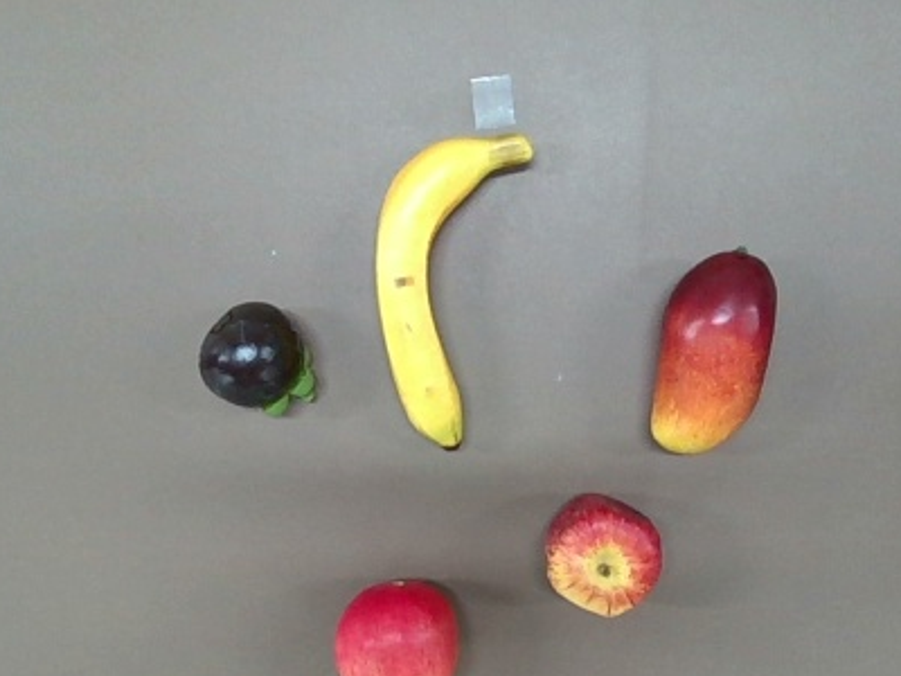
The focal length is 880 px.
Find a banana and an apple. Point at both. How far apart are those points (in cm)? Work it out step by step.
Banana: pixel (415, 282), depth ≈ 50.1 cm
Apple: pixel (607, 555), depth ≈ 49.7 cm
Gap in the image plane ≈ 19.0 cm
Depth gap = 50.1 - 49.7 = 0.4 cm
Straight-line distance = sqrt(gap in the image plane^2 + depth gap^2) = sqrt(19.0^2 + 0.4^2) = 19.0 cm
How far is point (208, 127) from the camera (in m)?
0.529
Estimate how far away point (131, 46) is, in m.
0.523
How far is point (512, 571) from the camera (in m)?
0.566
